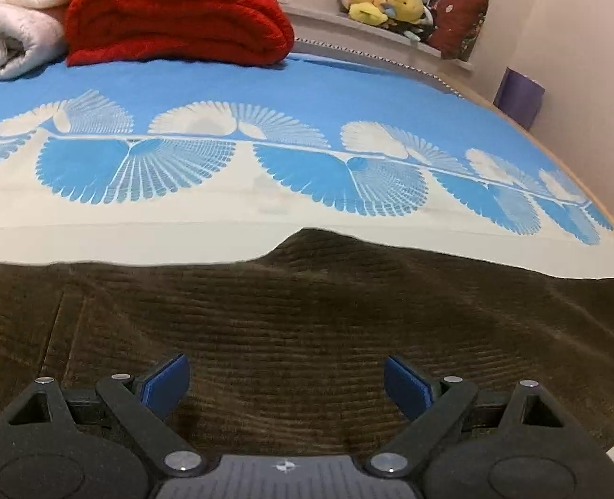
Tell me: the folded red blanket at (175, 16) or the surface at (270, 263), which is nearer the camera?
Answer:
the surface at (270, 263)
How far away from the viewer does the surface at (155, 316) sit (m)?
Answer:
0.219 meters
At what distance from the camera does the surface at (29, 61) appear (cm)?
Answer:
53.3 centimeters
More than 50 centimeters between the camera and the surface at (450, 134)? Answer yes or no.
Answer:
yes
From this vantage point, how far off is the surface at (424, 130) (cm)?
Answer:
73.6 centimeters
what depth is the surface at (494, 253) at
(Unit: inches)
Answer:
17.2 inches
